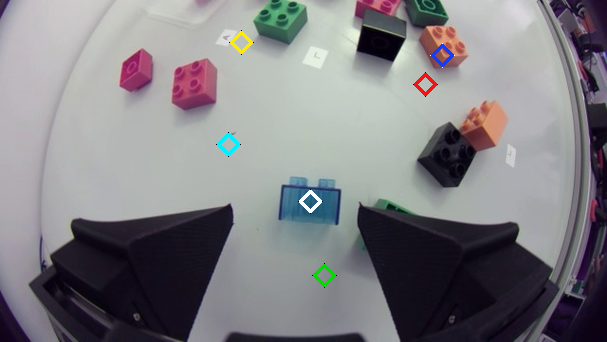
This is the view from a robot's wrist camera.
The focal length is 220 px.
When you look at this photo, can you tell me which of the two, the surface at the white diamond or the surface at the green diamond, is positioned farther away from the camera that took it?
surface at the green diamond

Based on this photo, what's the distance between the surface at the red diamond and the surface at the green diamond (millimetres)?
160

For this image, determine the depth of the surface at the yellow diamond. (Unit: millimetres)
164

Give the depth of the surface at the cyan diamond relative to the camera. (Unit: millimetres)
151

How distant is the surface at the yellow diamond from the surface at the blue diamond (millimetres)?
166

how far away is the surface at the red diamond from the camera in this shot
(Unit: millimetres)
140

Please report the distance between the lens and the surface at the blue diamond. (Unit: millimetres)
124

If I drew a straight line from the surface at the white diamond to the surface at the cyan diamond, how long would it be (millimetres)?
78

